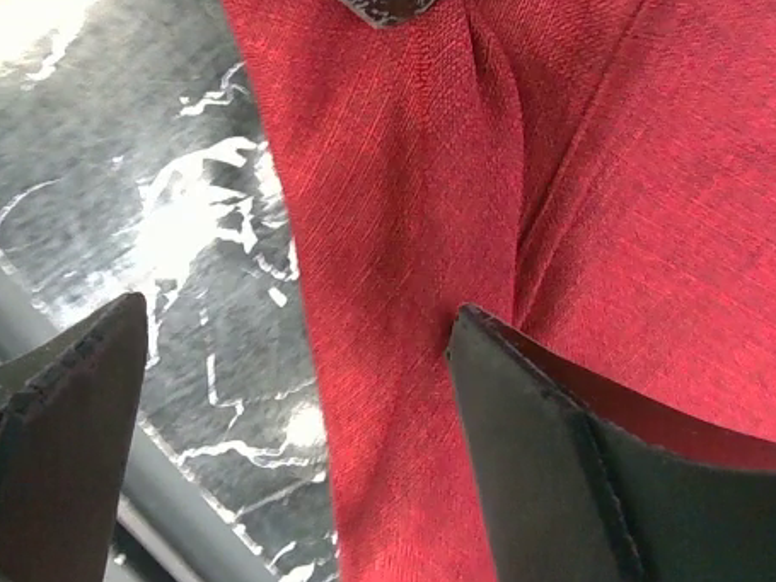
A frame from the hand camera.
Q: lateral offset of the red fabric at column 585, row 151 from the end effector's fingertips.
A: right 7.4cm
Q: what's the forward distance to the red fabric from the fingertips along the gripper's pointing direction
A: 4.1cm
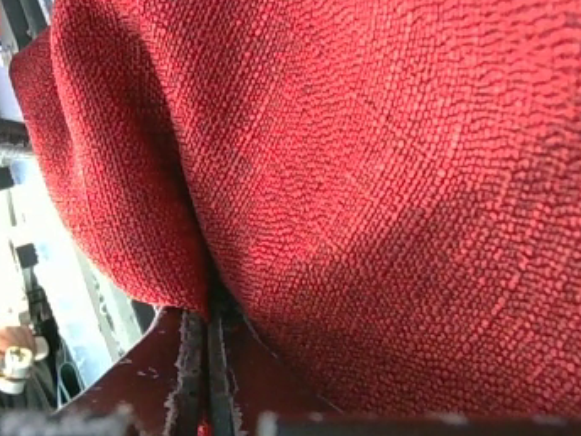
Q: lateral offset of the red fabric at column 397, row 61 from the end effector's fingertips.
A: right 2.6cm
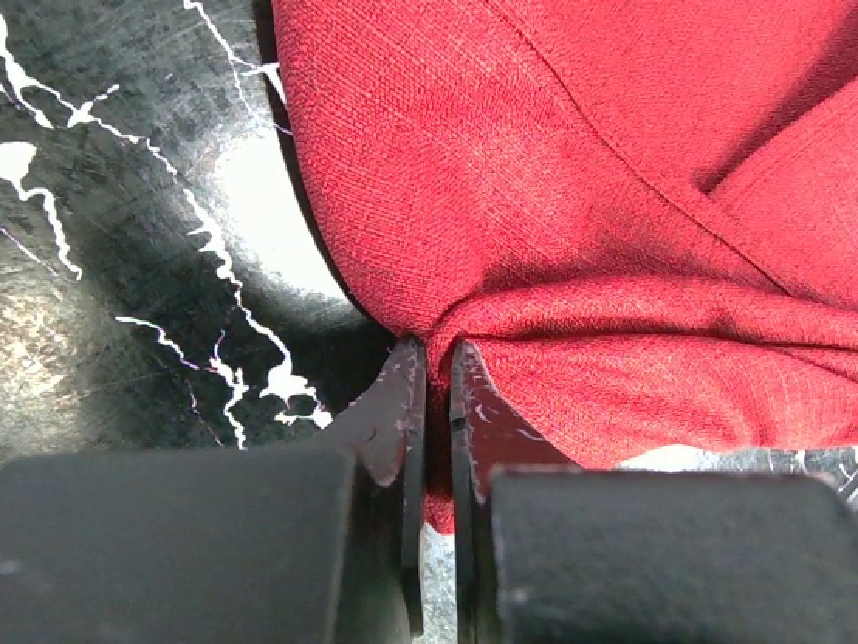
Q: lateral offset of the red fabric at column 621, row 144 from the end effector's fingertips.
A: right 4.8cm
